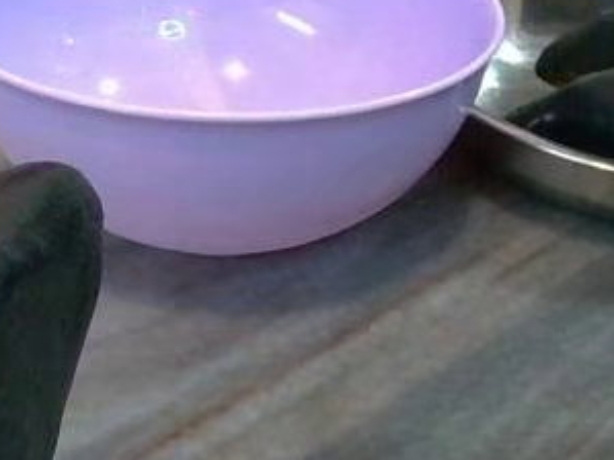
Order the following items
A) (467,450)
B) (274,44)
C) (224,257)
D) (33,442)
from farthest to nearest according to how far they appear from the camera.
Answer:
(274,44), (224,257), (467,450), (33,442)

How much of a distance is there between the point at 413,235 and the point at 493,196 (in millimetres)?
34

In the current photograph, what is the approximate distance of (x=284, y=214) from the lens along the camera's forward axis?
189 millimetres

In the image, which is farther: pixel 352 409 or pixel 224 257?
pixel 224 257

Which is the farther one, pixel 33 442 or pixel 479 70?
pixel 479 70

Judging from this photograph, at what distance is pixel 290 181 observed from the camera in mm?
179

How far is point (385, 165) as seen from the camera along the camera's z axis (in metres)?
0.19

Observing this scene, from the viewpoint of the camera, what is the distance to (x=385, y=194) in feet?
0.67

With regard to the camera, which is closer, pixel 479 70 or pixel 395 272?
pixel 479 70

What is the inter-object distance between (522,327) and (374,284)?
0.126 feet

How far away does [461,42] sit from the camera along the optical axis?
0.24 metres

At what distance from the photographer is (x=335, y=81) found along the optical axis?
0.27m

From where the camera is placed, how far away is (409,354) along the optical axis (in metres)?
0.20

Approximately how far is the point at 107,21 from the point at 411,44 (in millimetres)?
97

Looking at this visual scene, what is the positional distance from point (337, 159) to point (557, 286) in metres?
0.08

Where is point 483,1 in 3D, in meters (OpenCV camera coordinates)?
(0.050, -0.064, 0.229)

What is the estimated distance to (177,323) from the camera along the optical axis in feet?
0.66

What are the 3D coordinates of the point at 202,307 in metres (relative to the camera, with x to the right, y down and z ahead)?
(-0.026, 0.019, 0.205)

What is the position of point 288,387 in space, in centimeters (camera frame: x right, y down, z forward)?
(-0.4, 3.5, 18.7)

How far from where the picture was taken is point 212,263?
218 mm

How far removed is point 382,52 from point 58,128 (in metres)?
0.12

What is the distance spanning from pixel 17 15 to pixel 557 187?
6.53 inches

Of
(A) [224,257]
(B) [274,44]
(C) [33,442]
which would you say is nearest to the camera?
(C) [33,442]
